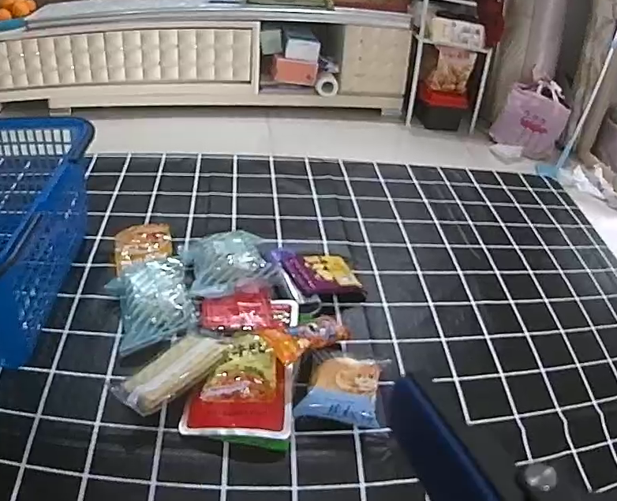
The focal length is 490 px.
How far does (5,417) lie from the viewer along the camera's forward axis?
0.319 meters

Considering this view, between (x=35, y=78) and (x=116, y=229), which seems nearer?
(x=116, y=229)

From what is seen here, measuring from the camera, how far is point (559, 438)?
376 mm

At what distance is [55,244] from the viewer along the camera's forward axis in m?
0.399

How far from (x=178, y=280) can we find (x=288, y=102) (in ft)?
5.009

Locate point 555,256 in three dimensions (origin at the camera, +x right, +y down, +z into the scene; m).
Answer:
(0.335, 0.010, 0.586)

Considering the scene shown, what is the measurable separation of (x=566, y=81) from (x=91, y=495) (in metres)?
2.256

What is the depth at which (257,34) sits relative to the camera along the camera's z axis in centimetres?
164.0

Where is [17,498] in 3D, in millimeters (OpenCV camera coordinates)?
(-198, 186, 270)

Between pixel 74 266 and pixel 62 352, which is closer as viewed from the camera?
pixel 62 352

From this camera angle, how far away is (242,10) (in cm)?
156.7

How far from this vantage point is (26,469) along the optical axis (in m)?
0.290

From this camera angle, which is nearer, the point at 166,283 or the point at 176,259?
the point at 166,283

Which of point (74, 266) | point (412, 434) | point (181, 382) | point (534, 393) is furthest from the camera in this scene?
point (74, 266)

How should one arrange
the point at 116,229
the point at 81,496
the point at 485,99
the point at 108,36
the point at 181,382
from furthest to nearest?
the point at 485,99, the point at 108,36, the point at 116,229, the point at 181,382, the point at 81,496

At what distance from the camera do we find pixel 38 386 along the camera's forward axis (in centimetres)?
34.9

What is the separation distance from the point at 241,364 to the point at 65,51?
1662mm

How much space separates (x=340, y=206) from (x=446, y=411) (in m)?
0.520

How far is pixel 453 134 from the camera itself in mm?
1902

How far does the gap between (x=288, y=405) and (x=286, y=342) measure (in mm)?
52

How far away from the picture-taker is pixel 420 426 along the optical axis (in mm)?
102

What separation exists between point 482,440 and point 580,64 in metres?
2.190

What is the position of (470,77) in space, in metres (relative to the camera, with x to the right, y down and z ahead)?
(0.699, -0.684, 1.829)
